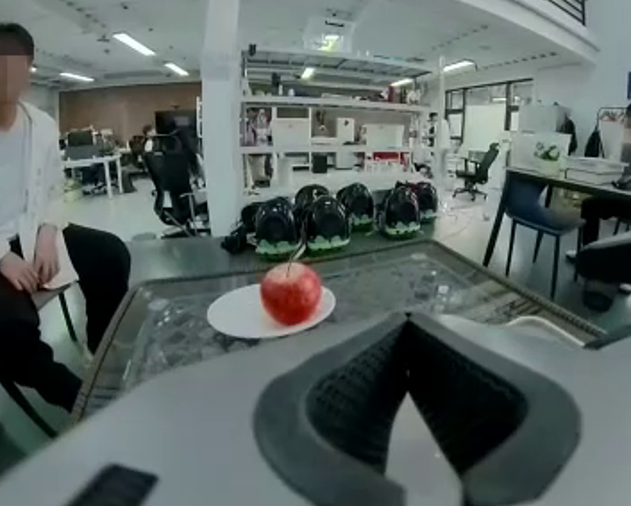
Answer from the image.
Q: depth of point column 260, row 179
In m, please. Roughly is fine.
A: 2.8 metres
Q: Need depth of point column 481, row 111 from the camera. In m, please. Roughly is fine.
A: 4.8 metres
Q: Which one is farther, camera-wise: the red apple located at column 292, row 290 or point column 227, row 276?
A: Point column 227, row 276
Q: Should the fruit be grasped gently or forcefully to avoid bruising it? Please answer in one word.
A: Gently
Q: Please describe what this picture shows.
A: A gripper is positioned before a red apple on a white plate on a table, with a seated person to the left and shelves, chairs and desks in a bright office behind.
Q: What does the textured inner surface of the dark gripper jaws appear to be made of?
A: Rubber or flexible plastic
